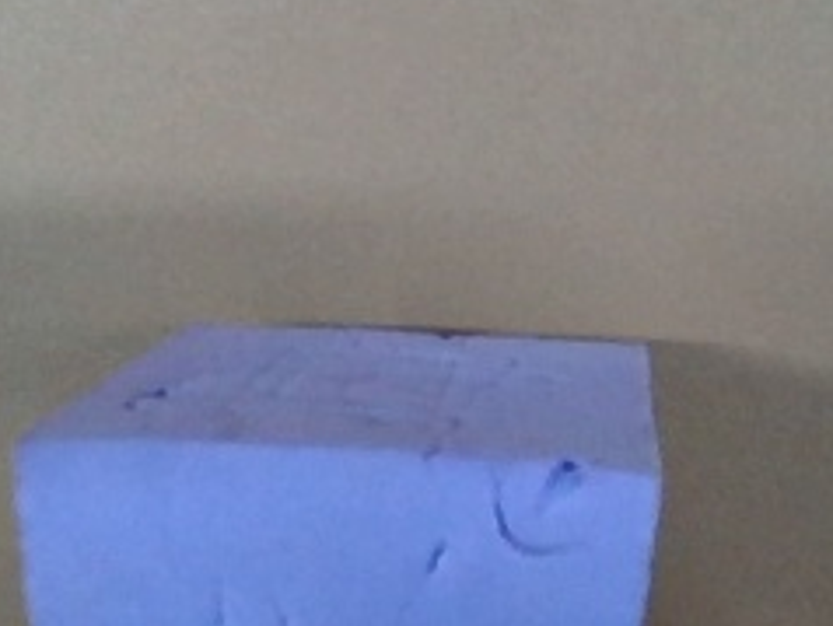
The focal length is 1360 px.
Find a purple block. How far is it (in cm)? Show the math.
Location: (362, 550)
Edges: (21, 530), (647, 563)
Span in the image = sqrt((647 - 21)^2 + (563 - 530)^2) = 627 px
Actual span: about 5.9 cm
Depth = focal length * actual span / span in the image = 1360 * 5.9 / 627 = 12.8 cm
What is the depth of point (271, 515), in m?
0.126
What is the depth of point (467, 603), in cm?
12.5
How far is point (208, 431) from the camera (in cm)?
12.9
